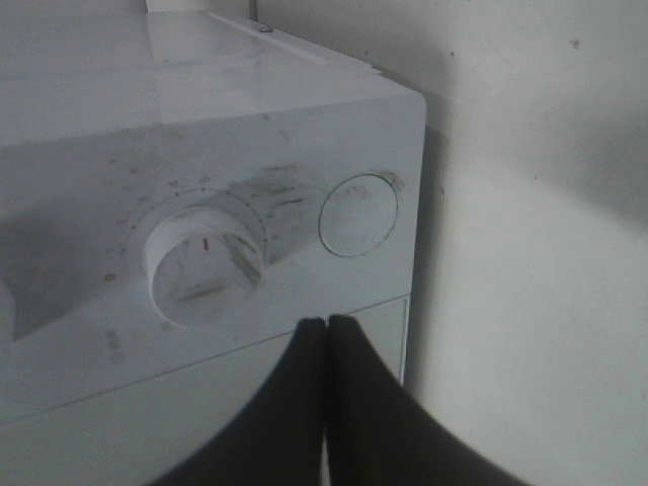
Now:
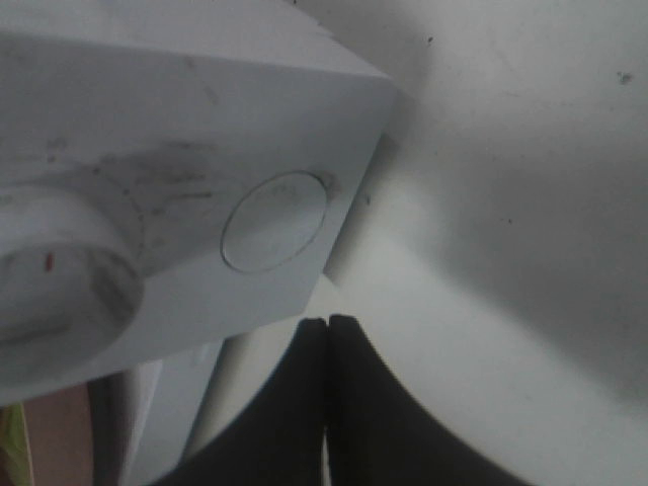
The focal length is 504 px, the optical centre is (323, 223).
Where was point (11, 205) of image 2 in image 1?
[185, 217]
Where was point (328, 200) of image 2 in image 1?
[396, 193]
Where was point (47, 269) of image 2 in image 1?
[206, 249]
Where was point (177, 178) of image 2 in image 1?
[276, 191]
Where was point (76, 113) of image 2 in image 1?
[210, 162]
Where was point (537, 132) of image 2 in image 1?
[535, 99]
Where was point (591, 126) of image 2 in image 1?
[568, 82]
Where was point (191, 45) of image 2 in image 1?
[267, 108]
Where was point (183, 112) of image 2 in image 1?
[269, 149]
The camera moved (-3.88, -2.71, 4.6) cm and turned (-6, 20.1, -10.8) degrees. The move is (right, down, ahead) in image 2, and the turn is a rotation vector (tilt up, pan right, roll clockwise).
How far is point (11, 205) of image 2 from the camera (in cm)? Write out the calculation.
Same point in image 1: (185, 217)
Lens distortion: small
With the camera's turn undone = (185, 217) rotated by (6, -20.1, 10.8) degrees = (-27, 108)
Parallax in y = 108 - 205 = -97 px
Pixels from centre = 108 - 223 = -115 px
Depth = (focal length * move down - pixels from centre * move ahead) / parallax = (504 * (-2.71) - (-115) * 4.6) / (-97) = (-1365.84 - (-529)) / (-97) = -836.84 / (-97) = 8.6 cm
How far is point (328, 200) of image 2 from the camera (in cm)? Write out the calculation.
Same point in image 1: (396, 193)
Lens distortion: small
With the camera's turn undone = (396, 193) rotated by (6, -20.1, 10.8) degrees = (228, 136)
Parallax in x = 228 - 328 = -100 px
Pixels from centre = 228 - 323 = -95 px
Depth = (focal length * move right - pixels from centre * move ahead) / parallax = (504 * (-3.88) - (-95) * 4.6) / (-100) = (-1955.52 - (-437)) / (-100) = -1518.52 / (-100) = 15.2 cm
